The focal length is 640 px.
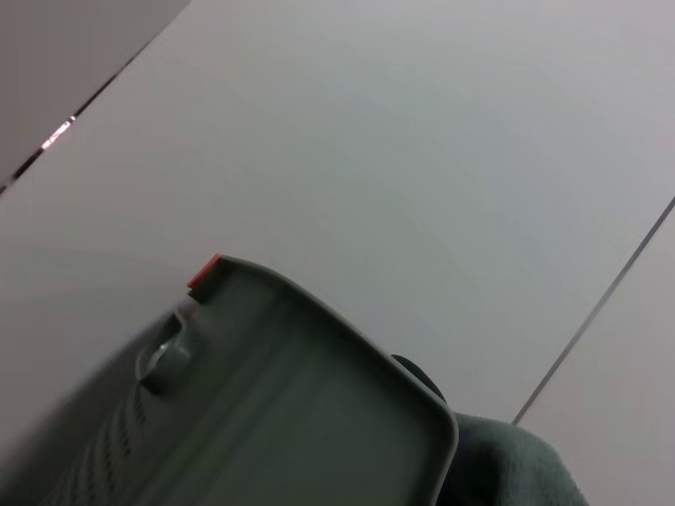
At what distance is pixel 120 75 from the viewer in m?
0.421

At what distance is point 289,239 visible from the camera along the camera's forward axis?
1.508 ft

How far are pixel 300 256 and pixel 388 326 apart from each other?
0.289 ft

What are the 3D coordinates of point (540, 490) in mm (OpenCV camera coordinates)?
(76, 85, 234)

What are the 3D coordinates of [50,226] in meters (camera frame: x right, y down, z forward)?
(-0.179, -0.019, 0.413)

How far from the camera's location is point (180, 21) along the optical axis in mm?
430

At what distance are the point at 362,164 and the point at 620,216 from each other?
0.235 m

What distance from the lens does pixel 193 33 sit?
17.06 inches

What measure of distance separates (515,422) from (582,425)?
0.066 m

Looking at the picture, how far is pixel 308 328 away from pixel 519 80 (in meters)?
0.370

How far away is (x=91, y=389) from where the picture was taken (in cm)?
42.3

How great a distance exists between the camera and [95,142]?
1.374 feet

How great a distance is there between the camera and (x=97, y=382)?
0.424 m

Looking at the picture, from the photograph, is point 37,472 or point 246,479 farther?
point 37,472

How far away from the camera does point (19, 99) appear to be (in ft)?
1.313

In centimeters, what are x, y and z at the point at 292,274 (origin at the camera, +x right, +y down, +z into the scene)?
(-2.7, 1.4, 46.2)

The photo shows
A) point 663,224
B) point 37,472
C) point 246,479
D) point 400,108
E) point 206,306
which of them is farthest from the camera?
point 663,224

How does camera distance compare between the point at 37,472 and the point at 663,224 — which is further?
the point at 663,224

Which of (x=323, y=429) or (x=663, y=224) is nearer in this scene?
(x=323, y=429)

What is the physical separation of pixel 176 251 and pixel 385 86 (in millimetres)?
193

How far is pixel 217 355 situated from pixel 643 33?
19.14 inches

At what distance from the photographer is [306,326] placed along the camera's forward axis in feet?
0.715

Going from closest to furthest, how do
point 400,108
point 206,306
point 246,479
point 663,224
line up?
point 246,479, point 206,306, point 400,108, point 663,224
